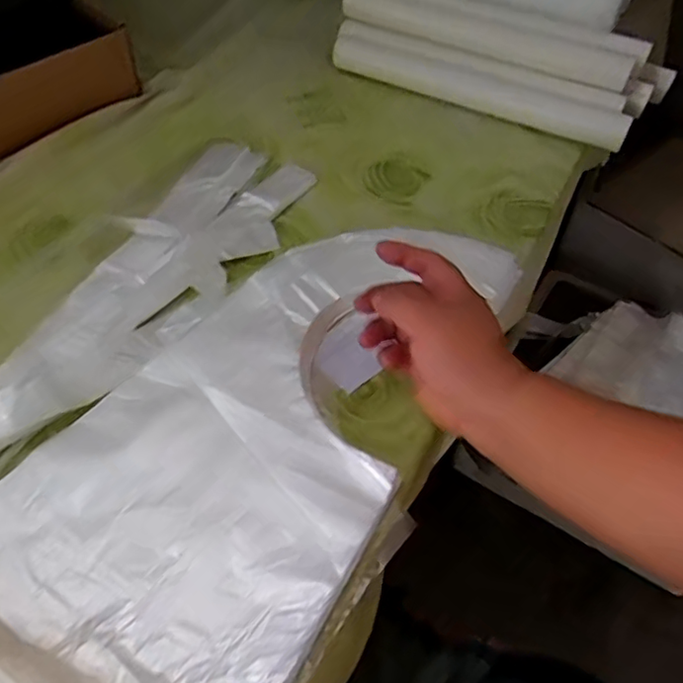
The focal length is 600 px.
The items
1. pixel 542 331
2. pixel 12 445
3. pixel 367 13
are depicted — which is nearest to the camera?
pixel 12 445

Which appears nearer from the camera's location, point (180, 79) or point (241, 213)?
point (241, 213)

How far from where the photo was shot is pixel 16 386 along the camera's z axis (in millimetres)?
437

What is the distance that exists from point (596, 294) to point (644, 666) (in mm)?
605

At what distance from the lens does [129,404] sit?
0.44 metres

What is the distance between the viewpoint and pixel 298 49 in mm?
797

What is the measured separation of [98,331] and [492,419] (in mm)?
312

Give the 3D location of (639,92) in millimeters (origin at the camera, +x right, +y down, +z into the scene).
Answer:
(342, -286, 705)

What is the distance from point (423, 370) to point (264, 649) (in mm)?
194

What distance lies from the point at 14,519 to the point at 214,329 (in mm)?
195

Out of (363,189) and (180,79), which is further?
(180,79)

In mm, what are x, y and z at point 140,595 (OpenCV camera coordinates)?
(-121, 153, 359)

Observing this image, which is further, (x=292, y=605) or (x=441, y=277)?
(x=441, y=277)

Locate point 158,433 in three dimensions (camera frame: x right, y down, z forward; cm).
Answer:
(-13.0, 6.5, 42.6)

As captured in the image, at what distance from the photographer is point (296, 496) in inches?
15.89

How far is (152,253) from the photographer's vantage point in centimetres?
54.8

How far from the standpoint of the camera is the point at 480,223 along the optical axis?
0.61 meters

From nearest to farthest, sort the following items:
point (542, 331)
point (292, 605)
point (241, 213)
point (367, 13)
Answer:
point (292, 605) < point (241, 213) < point (367, 13) < point (542, 331)

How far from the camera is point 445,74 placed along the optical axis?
0.74m

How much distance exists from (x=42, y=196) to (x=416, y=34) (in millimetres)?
483

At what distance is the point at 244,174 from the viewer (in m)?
0.63

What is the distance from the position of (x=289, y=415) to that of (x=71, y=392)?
0.16 meters

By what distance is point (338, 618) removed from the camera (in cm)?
36.5
